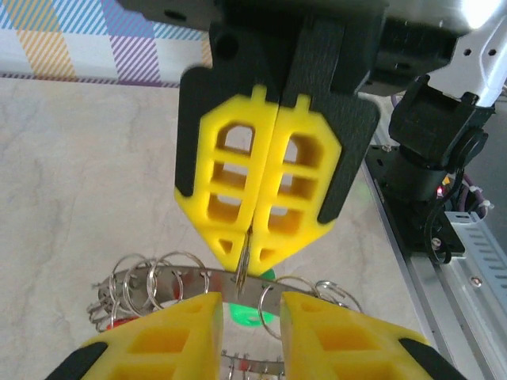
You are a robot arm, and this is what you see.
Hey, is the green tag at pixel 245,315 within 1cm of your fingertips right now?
No

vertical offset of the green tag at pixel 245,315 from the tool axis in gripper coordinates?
Down by 2.1cm

